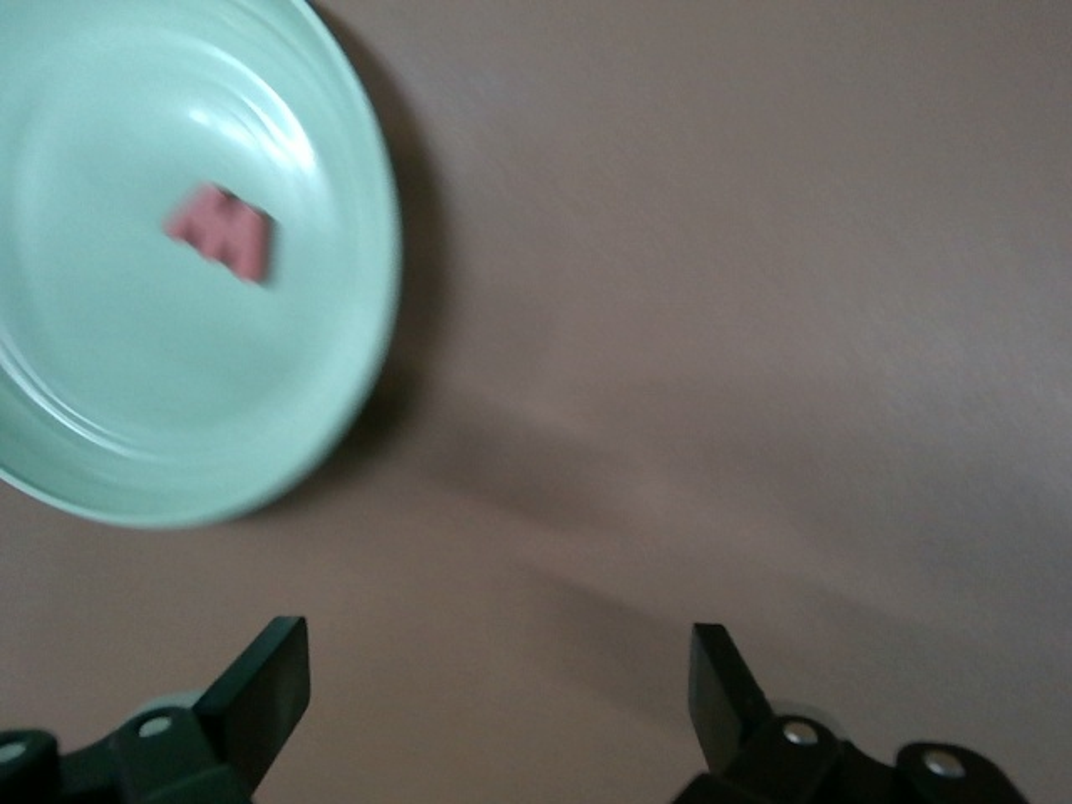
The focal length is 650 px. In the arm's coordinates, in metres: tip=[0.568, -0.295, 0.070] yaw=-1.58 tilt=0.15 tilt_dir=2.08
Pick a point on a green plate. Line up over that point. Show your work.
Green plate: pixel (173, 389)
Where the gripper would land: (540, 545)
Offset right in the image ≈ -0.136 m
Offset up in the image ≈ 0.059 m
Image right, in the arm's axes = (cos(yaw), sin(yaw)) = (cos(-1.58), sin(-1.58)) = (-0.009, -1.000)
Image up, in the arm's axes = (-sin(yaw), cos(yaw)) = (1.000, -0.009)
Move = offset right × image right + offset up × image up = -0.136 × (-0.009, -1.000) + 0.059 × (1.000, -0.009) = (0.060, 0.135) m
Goal = tip + move = (0.568, -0.295) + (0.060, 0.135) = (0.628, -0.160) m
Length of the move = √(0.060² + 0.135²) = 0.148 m
Lined up to begin with (within 0.02 m)? 0.148 ≥ 0.02, so no
